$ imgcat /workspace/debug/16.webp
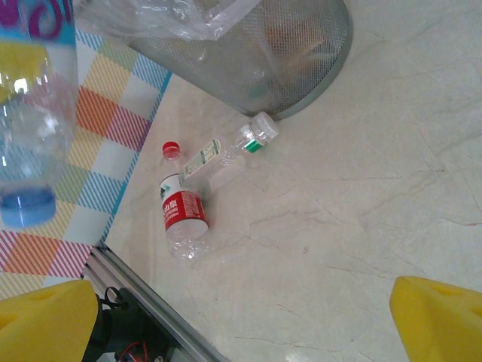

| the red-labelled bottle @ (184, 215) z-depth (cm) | 43.3 |
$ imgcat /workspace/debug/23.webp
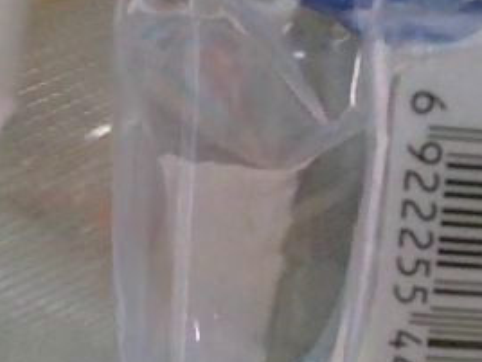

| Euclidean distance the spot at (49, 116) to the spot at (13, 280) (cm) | 4.2 |
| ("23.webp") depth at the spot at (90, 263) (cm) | 19.8 |
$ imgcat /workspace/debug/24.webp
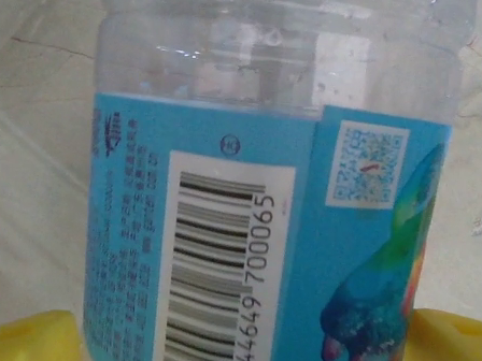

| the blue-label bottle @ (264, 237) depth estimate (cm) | 6.0 |
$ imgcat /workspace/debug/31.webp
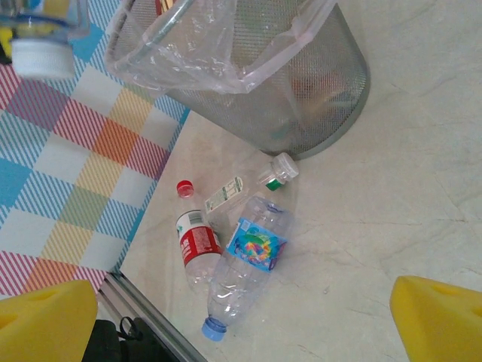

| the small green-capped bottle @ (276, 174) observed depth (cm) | 42.6 |
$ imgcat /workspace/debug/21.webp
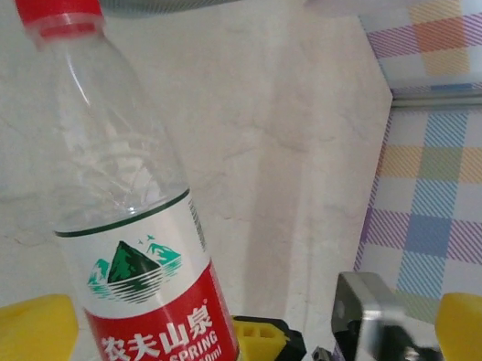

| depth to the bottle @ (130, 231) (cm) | 14.5 |
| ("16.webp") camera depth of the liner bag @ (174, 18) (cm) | 26.0 |
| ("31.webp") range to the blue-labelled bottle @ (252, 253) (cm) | 37.1 |
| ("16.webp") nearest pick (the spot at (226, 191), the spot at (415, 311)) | spot at (415, 311) |
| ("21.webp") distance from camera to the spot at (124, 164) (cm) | 14.7 |
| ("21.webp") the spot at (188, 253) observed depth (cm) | 16.0 |
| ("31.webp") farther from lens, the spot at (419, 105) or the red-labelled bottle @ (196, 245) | red-labelled bottle @ (196, 245) |
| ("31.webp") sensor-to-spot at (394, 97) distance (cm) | 38.7 |
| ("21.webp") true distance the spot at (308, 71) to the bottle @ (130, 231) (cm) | 47.2 |
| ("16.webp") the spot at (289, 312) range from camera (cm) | 33.2 |
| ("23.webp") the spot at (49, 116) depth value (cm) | 18.4 |
